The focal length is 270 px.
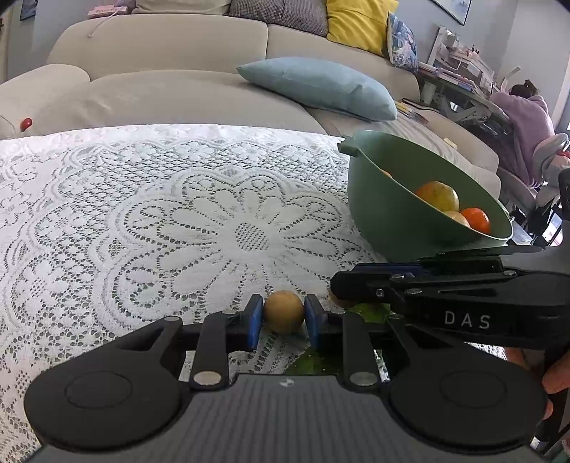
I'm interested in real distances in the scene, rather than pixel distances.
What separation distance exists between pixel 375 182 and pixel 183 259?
0.16m

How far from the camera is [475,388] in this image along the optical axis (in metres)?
0.04

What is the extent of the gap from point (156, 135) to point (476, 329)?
1.362 ft

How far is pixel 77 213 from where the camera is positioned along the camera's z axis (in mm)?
190

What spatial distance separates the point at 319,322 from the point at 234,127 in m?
0.39

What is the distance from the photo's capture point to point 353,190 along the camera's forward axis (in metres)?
0.24

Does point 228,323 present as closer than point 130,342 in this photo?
No

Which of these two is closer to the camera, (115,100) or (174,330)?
(174,330)

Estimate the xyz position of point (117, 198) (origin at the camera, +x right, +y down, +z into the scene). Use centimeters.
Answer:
(-16.6, -3.9, 22.0)

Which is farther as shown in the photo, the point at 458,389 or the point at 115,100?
the point at 115,100

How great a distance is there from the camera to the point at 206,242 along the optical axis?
0.677 ft

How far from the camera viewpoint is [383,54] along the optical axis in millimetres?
1157

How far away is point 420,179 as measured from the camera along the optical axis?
0.32m

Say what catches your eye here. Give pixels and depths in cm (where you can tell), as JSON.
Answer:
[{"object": "blue cushion", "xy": [317, 87], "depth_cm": 62.4}, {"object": "lace tablecloth", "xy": [160, 221]}, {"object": "small round tan fruit", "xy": [284, 309], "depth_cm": 14.2}, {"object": "beige sofa", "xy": [160, 82], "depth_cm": 54.8}]

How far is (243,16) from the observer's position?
33.96 inches

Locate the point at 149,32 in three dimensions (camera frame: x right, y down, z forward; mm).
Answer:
(-555, -830, 721)

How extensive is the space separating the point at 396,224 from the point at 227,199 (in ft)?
0.52

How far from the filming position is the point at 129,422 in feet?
0.12
